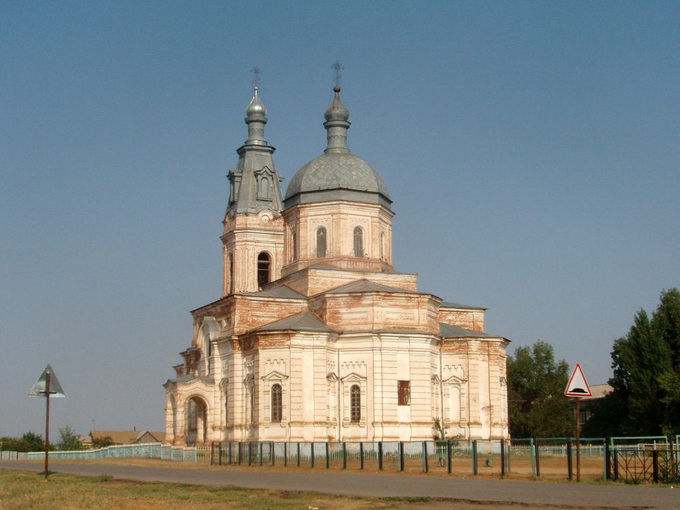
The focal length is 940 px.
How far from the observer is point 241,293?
151 feet

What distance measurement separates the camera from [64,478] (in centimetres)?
2702

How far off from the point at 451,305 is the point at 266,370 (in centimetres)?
1286

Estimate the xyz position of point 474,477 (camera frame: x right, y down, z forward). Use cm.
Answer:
(367, 607, 2567)

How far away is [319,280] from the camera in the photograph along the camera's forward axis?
154 feet

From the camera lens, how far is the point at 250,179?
5891 centimetres

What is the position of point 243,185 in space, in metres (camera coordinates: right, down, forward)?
(-6.01, -4.38, 58.91)

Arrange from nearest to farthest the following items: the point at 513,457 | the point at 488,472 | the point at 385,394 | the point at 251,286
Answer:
the point at 488,472
the point at 513,457
the point at 385,394
the point at 251,286

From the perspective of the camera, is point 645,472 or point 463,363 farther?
point 463,363

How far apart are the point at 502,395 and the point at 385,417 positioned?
8.74 m

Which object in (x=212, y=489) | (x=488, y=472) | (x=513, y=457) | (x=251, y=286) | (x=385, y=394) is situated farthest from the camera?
(x=251, y=286)

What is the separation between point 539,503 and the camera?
17562 mm

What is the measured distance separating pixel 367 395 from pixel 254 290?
14.9 meters

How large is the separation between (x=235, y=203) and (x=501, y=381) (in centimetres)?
2032

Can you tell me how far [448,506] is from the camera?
57.1 feet

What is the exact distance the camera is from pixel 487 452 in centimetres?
3778

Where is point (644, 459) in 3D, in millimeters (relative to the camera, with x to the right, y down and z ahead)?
(7551, 5088, 23375)

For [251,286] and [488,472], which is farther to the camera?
[251,286]

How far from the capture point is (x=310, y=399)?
42.6 m

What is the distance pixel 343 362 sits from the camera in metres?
43.9

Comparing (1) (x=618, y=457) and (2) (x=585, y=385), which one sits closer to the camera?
(2) (x=585, y=385)

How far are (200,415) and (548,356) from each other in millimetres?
28075

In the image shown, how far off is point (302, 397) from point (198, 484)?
18857 mm
